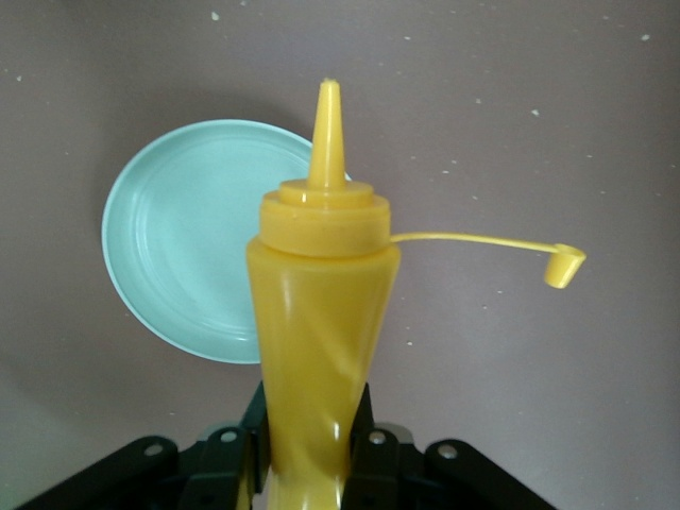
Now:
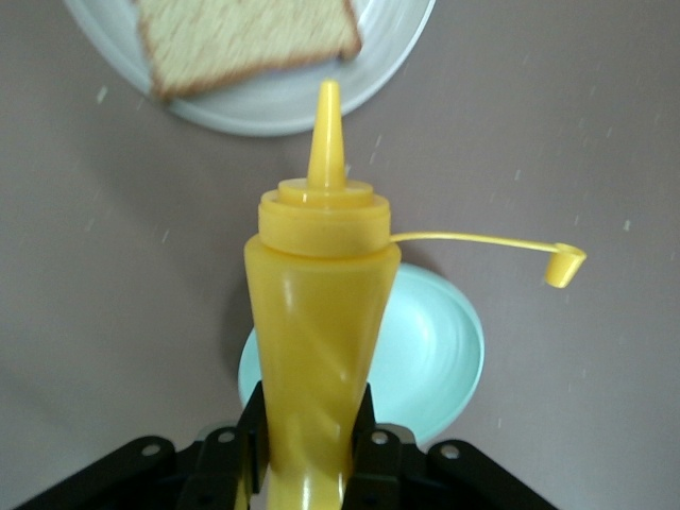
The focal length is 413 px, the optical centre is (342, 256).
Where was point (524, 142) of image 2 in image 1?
out of view
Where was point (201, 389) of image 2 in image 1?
[76, 270]
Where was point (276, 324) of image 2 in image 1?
moved
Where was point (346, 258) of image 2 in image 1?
moved
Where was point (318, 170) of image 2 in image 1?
moved
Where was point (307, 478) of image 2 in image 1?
moved
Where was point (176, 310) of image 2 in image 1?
[41, 171]
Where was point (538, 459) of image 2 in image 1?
[455, 391]
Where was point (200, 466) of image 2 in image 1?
on the gripper
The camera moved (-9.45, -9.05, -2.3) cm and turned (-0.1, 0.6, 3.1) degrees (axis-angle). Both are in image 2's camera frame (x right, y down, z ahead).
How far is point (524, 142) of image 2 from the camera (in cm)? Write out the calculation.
In image 1: out of view, so can't triangulate
Depth by eye: about 29.0 cm
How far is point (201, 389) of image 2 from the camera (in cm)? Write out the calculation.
In image 1: (76, 270)
Lens distortion: small
With the camera's turn undone = (76, 270) rotated by (0.1, -0.6, -3.1) degrees = (71, 284)
Disparity in x = 71 - 201 = -130 px
Pixels from centre = 71 - 342 = -271 px
Depth = (focal length * move right - pixels from centre * move ahead) / disparity = (413 * (-9.45) - (-271) * (-2.3)) / (-130) = (-3902.85 - 623.3) / (-130) = -4526.15 / (-130) = 34.8 cm
